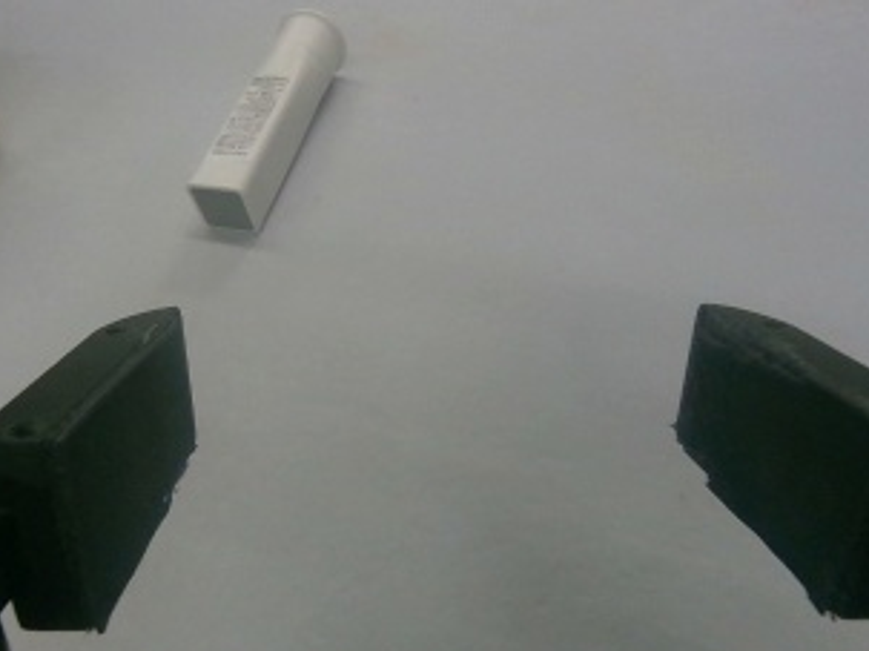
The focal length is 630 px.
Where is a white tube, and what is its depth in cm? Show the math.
Location: (265, 121)
Opposite edges: (237, 105), (306, 140)
Apparent span = √((306 - 237)² + (140 - 105)²) = 77 px
Actual span ≈ 2.5 cm
Distance = focal length × actual span / apparent span = 630 × 2.5 / 77 = 20.5 cm
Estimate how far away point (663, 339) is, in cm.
16.4
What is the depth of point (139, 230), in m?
0.205
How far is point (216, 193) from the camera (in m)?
0.188
